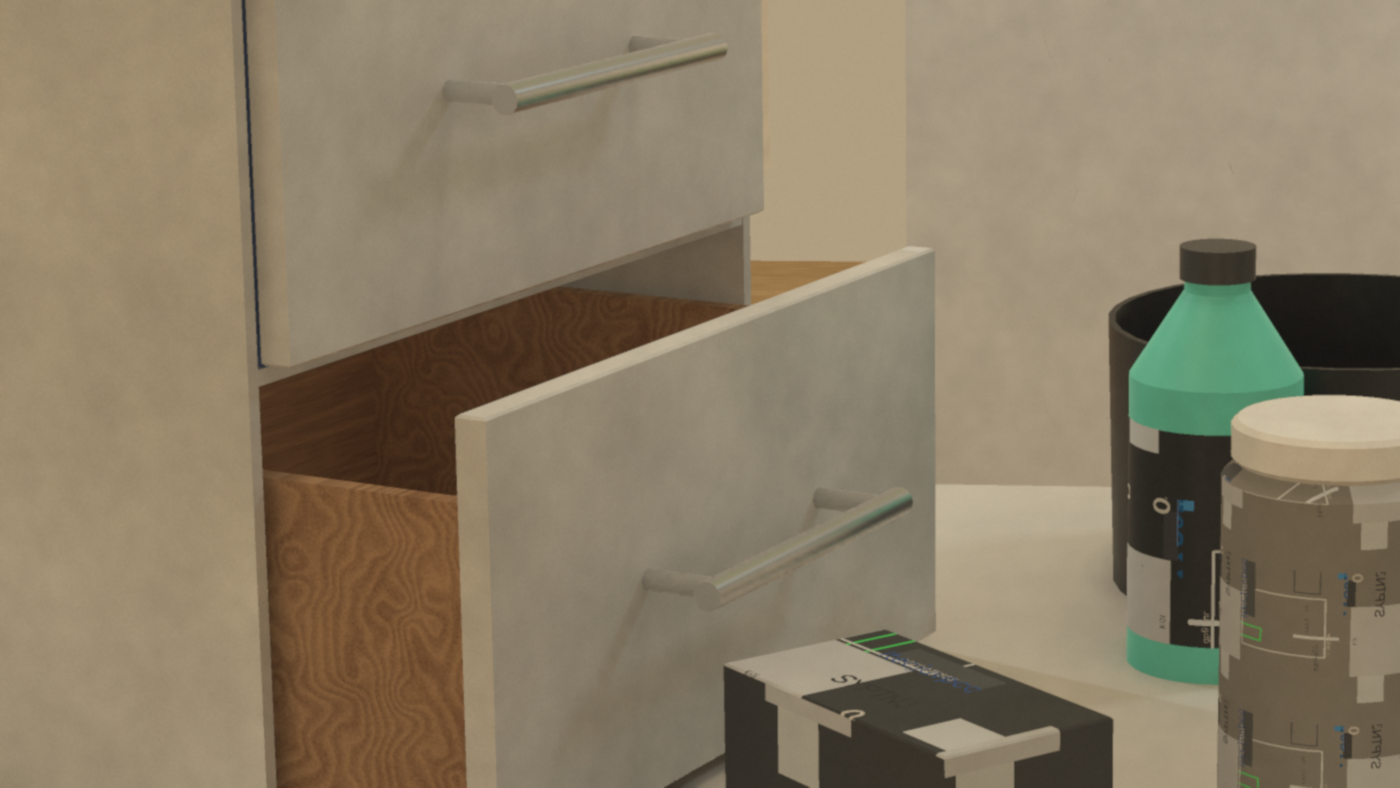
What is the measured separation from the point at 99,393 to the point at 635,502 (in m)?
0.189

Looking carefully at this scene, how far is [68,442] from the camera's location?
1.294 meters

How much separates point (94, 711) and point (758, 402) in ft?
0.872

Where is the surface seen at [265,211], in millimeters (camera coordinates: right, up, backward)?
(-145, 61, -1241)

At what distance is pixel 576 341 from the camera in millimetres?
1570

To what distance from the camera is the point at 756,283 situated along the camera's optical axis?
5856mm

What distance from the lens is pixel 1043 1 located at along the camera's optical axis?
2.805 meters

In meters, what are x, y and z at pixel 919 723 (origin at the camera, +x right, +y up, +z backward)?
(0.072, -0.108, -1.220)

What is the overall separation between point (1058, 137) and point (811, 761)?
162.4 cm

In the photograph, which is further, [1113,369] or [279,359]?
[1113,369]

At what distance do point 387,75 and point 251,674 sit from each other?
0.691ft

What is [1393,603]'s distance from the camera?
123.5 cm

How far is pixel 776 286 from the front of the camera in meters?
5.831

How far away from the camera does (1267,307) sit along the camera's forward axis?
1.685 meters

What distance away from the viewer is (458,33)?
1316mm

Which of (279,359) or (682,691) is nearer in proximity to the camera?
(279,359)

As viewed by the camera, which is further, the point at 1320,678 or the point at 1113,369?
the point at 1113,369

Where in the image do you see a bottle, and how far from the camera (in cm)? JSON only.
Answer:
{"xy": [1189, 453], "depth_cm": 145.2}
